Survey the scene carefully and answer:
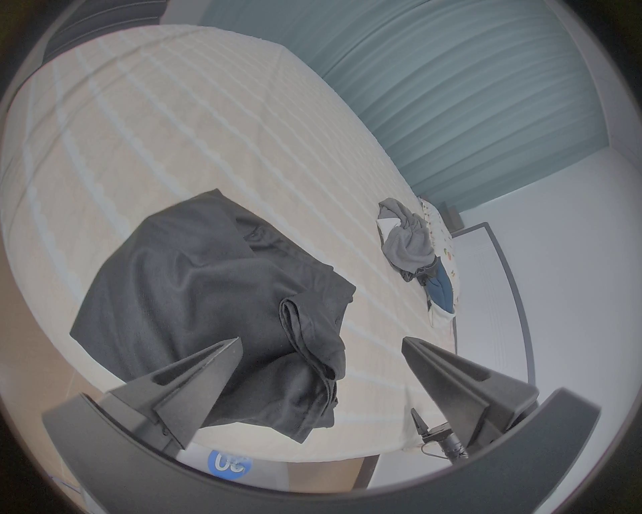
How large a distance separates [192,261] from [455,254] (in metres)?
1.536

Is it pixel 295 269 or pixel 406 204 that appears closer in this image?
pixel 295 269

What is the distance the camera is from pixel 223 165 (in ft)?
0.695

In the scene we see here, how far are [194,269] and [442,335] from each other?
94.7 cm

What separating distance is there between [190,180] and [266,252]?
13.7cm

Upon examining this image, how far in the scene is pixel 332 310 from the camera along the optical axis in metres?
0.258

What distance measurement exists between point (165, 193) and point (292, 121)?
0.359 metres

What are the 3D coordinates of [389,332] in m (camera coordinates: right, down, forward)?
(0.161, 0.174, 0.367)

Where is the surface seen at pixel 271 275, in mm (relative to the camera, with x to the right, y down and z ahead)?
(-60, 21, 204)

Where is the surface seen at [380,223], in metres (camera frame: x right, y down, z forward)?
(0.168, -0.098, 0.470)

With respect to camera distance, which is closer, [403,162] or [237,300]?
[237,300]

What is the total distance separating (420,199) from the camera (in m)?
1.245

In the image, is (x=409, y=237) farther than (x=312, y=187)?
Yes

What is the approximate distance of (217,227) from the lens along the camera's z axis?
0.159 m

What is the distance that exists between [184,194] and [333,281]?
0.795 ft

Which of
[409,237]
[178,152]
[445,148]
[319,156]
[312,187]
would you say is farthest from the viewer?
[445,148]

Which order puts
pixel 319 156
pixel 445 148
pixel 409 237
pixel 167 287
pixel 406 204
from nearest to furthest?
pixel 167 287 < pixel 319 156 < pixel 409 237 < pixel 406 204 < pixel 445 148

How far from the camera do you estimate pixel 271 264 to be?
8.19 inches

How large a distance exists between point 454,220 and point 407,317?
142.3cm

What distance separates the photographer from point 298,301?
19.5 cm

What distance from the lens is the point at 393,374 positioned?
13.17 inches

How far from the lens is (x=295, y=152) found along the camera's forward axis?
0.332 m

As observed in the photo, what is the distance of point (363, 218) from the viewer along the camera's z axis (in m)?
0.437
